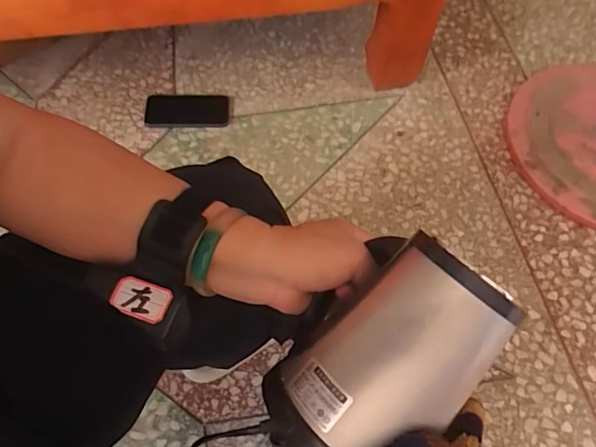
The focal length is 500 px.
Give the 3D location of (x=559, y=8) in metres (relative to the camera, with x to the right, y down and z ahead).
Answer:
(0.622, -0.513, 1.195)

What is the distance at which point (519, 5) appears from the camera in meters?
1.211

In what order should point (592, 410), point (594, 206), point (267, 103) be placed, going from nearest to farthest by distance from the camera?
point (592, 410) < point (594, 206) < point (267, 103)

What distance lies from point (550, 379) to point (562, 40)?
78.5cm

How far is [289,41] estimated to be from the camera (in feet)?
3.637

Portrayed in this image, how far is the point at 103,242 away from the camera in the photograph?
0.338 m

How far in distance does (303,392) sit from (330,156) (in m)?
0.710

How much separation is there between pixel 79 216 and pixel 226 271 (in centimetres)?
10.4

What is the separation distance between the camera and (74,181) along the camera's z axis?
0.328 metres

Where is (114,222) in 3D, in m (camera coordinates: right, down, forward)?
(-0.120, -0.001, 0.331)

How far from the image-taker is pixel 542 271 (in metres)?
0.855

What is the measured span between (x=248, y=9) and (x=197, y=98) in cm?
24.7

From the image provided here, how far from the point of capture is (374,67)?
1.037m

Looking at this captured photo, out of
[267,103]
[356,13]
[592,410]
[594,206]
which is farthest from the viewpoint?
[356,13]

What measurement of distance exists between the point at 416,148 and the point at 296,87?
0.277 meters

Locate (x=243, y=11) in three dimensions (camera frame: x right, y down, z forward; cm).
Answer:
(-8.8, -34.2, 81.3)

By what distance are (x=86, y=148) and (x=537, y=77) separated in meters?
1.022

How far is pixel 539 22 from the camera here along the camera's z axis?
3.872 feet

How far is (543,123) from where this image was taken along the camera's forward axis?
981 millimetres

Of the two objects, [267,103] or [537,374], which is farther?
[267,103]

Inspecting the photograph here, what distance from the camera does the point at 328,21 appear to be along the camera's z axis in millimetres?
1149

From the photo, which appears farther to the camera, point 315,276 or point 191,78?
point 191,78

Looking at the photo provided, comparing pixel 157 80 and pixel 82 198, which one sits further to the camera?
pixel 157 80
